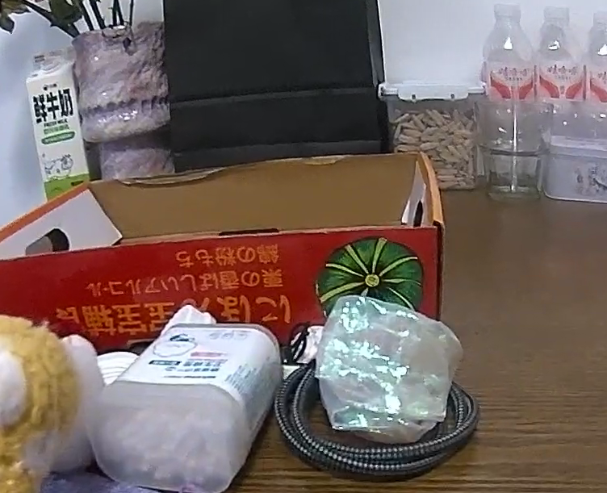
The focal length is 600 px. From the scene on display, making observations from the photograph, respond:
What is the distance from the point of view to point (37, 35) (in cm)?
86.1

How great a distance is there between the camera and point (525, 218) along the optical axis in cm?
56.9

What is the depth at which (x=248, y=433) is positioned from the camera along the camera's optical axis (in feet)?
0.79

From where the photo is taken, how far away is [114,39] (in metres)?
0.71

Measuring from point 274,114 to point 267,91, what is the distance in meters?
0.03

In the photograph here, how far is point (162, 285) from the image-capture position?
348 millimetres

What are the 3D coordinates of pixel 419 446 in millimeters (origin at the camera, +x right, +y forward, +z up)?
(46, 228, -79)

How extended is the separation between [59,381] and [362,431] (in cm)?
12.2

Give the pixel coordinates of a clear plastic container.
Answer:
(186, 400)

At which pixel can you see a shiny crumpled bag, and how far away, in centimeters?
(388, 368), 23.6 centimeters

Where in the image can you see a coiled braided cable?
[380, 457]

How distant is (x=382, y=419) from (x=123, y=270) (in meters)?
0.19

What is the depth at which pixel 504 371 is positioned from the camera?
30.6cm

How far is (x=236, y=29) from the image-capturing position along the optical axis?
68.8 cm

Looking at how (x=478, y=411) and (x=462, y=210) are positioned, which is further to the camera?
(x=462, y=210)

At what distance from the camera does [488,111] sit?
65.9 cm

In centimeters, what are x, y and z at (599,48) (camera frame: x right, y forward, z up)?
(35.9, 66.2, 26.5)

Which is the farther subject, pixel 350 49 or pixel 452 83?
pixel 452 83

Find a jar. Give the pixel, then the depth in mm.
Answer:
(433, 134), 673 mm

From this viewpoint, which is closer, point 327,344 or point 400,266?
point 327,344

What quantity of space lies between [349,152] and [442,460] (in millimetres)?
498
